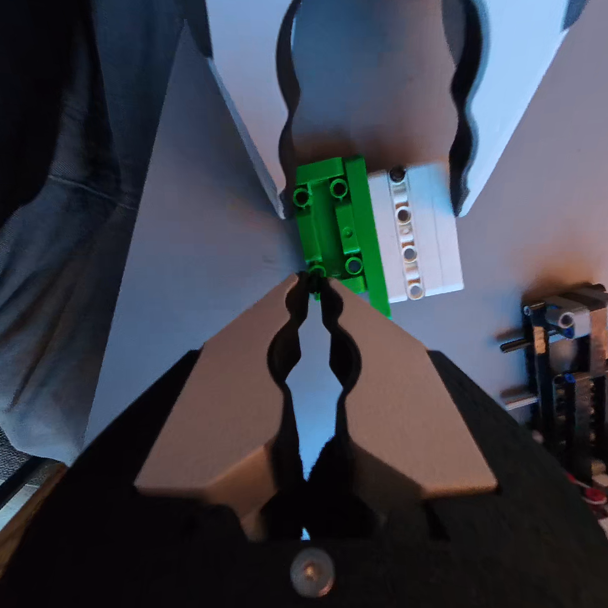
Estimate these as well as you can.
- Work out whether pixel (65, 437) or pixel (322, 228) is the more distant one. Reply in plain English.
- Farther: pixel (65, 437)
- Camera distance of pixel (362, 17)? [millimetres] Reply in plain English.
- About 151 mm from the camera.
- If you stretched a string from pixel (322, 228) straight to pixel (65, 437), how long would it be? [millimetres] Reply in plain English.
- I'd say 305 mm.
